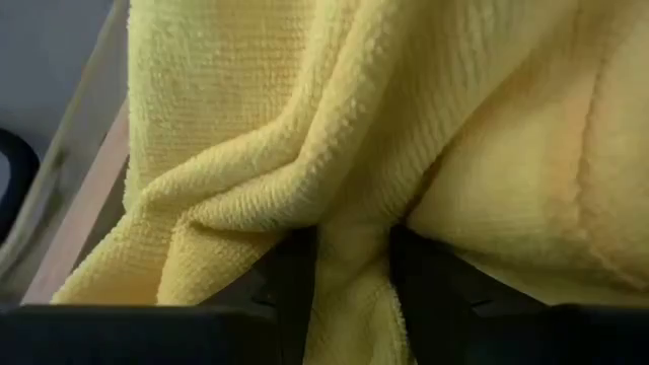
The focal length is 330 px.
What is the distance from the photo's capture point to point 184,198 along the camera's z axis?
9.0cm

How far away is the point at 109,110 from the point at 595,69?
189 mm

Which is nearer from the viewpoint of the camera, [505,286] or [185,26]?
[505,286]

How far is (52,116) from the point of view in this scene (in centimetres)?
16.1

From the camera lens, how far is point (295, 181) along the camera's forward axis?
0.08 m

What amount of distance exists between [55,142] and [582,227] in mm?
212

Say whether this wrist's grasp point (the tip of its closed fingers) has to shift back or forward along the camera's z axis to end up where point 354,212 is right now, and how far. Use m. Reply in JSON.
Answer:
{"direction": "back", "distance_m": 0.019}

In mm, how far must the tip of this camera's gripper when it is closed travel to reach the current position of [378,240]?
14

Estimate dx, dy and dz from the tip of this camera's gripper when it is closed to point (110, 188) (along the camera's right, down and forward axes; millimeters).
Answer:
(-111, -18, 42)

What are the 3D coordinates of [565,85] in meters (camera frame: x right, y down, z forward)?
(0.054, -0.023, 0.074)

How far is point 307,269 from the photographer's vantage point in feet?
0.28

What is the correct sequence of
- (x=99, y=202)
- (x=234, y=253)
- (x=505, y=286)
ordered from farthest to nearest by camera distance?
1. (x=99, y=202)
2. (x=234, y=253)
3. (x=505, y=286)

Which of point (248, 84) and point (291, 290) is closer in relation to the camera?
point (291, 290)

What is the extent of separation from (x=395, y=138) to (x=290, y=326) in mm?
48

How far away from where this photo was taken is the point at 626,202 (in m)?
0.07

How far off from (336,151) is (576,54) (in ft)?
0.19

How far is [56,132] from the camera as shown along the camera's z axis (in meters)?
0.16

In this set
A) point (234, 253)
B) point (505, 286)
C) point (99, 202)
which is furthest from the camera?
point (99, 202)

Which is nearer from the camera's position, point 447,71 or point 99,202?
point 447,71

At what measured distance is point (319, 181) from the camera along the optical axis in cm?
7.6

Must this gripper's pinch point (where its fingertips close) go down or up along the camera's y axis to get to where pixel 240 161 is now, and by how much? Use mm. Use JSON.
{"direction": "up", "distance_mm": 25}

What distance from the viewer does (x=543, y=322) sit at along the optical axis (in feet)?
0.14

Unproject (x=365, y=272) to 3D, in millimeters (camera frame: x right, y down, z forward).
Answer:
(12, 26, 99)

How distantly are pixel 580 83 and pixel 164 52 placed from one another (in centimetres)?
10.2

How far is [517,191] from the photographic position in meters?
0.07

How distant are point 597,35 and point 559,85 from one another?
0.01m

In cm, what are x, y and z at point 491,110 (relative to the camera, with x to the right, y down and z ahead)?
(4.0, -1.8, 7.9)
